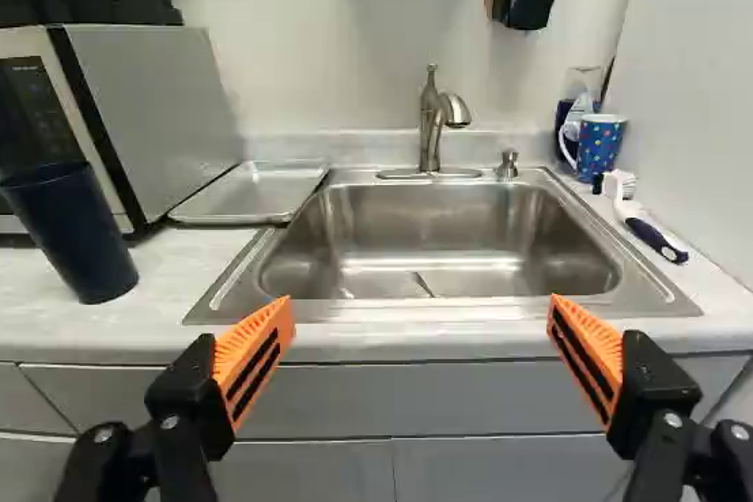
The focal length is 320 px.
From the camera's view, does putting your hand on the right side of the faucet and pushing move the faucet toward the dotted blue mug?
Answer: no
Exchanging the faucet with the dotted blue mug, does the faucet travel toward the image's left or right side?
Answer: right
If the camera swivels sideways, in which direction, right or left, does the microwave at column 125, row 98 get centred before it is lost?
Answer: left
